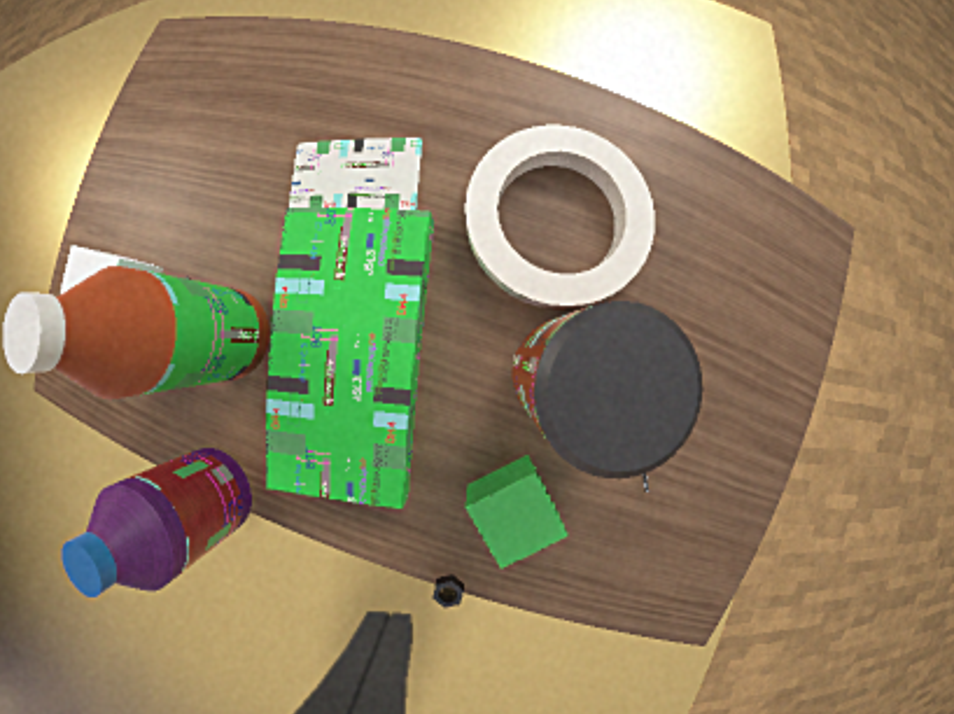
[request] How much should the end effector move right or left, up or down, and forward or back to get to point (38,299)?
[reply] left: 141 millimetres, then up: 77 millimetres, then forward: 30 millimetres
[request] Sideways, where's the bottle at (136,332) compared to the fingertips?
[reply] left: 125 millimetres
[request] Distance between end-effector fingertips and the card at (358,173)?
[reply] 267 millimetres
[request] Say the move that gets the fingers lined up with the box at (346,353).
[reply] left: 61 millimetres, then up: 48 millimetres
